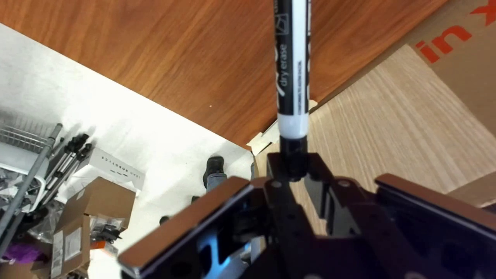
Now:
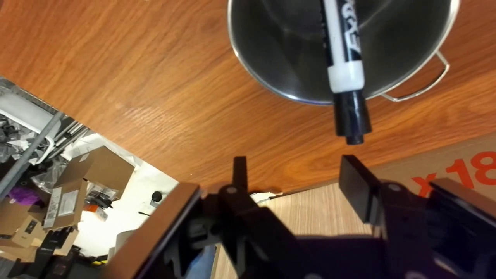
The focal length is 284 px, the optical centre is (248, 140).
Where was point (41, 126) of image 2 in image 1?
[28, 167]
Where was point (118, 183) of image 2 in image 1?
[122, 211]
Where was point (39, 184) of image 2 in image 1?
[38, 236]
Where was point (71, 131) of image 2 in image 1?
[61, 169]
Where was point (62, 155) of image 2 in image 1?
[56, 198]
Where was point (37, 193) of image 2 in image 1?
[36, 246]
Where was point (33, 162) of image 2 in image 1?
[27, 211]
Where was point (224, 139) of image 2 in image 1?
[243, 35]
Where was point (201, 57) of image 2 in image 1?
out of view
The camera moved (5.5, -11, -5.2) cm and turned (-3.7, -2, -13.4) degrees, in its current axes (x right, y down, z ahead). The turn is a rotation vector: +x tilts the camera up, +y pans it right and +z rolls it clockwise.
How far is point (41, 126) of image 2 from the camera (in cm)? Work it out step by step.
Same point in image 1: (28, 167)
Lens distortion: small
Corrected for the turn = (28, 167) rotated by (3.7, 2, 13.4) degrees = (45, 99)
Shift in y = 99 - 126 = -27 px
Pixels from centre = 99 - 140 = -41 px
Depth = (focal length * move down - pixels from centre * move ahead) / shift = (284 * (-11) - (-41) * (-5.2)) / (-27) = (-3124 - 213.2) / (-27) = -3337.2 / (-27) = 123.6 cm
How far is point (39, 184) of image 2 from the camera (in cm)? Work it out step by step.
Same point in image 1: (38, 236)
Lens distortion: small
Corrected for the turn = (38, 236) rotated by (3.7, 2, 13.4) degrees = (42, 166)
Shift in y = 166 - 184 = -18 px
Pixels from centre = 166 - 140 = 26 px
Depth = (focal length * move down - pixels from centre * move ahead) / shift = (284 * (-11) - 26 * (-5.2)) / (-18) = (-3124 - (-135.2)) / (-18) = -2988.8 / (-18) = 166.0 cm
